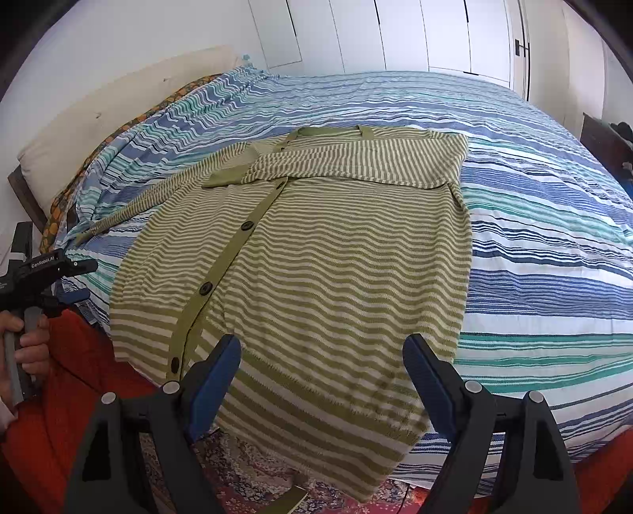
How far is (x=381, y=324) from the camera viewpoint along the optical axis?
0.149m

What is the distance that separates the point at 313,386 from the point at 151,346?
17.7 centimetres

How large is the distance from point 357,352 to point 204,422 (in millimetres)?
98

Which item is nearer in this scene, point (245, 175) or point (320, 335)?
point (320, 335)

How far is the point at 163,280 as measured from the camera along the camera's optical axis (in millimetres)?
237

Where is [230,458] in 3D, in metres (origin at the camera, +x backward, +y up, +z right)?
(-0.476, -0.482, -0.220)

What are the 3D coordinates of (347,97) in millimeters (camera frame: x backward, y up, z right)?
(-636, 563, 105)

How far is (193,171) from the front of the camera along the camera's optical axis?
467mm

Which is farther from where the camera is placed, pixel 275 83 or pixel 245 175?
pixel 275 83

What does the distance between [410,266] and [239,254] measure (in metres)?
0.149

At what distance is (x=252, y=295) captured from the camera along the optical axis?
18.7 centimetres

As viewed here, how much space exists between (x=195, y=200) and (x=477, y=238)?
0.377 meters

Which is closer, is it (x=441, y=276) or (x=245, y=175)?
(x=441, y=276)

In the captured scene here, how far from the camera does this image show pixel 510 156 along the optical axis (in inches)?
10.70

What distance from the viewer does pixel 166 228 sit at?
12.43 inches

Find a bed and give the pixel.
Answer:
[554, 245]

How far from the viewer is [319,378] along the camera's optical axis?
137 millimetres

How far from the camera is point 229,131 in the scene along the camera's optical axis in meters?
0.618
